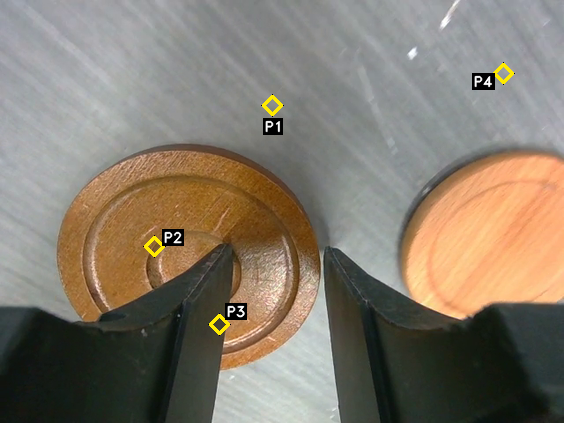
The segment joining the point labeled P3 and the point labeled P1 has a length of 8 cm.
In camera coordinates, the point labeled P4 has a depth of 13 cm.
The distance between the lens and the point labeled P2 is 14 cm.
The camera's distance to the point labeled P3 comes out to 12 cm.
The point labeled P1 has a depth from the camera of 13 cm.
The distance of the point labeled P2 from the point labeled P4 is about 15 cm.
